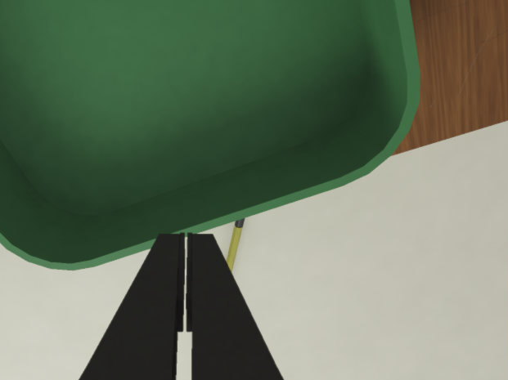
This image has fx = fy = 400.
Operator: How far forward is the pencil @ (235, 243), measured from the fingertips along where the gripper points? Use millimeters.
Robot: 152
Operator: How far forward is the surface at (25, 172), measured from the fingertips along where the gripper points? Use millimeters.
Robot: 164
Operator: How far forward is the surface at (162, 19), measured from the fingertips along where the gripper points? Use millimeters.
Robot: 164
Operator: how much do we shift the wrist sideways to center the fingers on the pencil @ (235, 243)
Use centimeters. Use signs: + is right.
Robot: 3.6
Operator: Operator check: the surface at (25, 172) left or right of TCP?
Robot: left
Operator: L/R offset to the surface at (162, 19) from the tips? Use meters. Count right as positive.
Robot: -0.017
